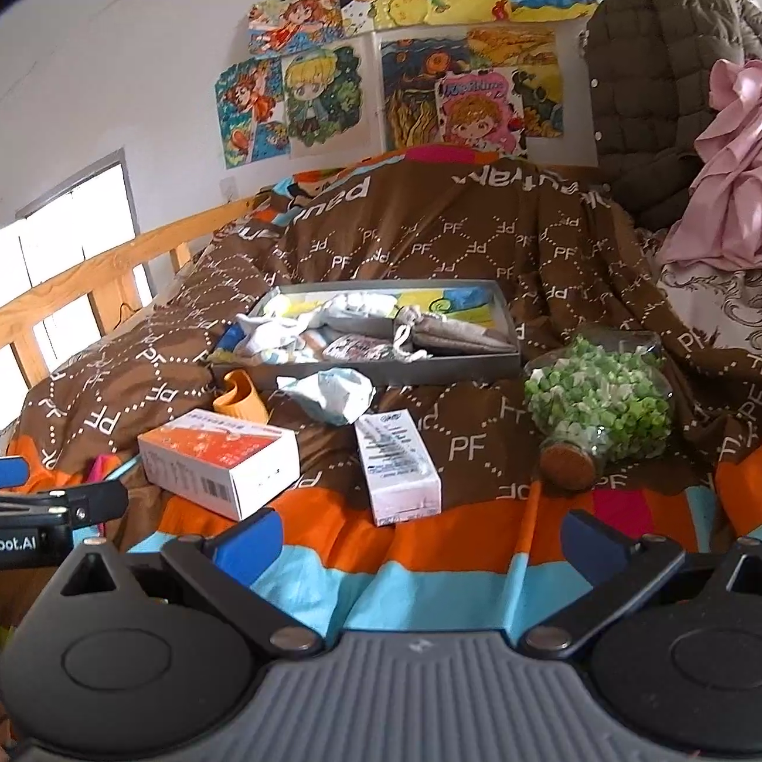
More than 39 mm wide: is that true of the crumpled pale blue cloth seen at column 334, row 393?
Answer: Yes
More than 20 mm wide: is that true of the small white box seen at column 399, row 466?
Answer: Yes
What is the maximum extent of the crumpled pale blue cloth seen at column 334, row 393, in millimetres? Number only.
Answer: 75
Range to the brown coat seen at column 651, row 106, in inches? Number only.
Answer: 25.2
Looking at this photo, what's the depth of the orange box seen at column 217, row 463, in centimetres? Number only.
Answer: 28.5
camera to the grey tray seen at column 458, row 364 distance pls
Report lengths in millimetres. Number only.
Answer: 443
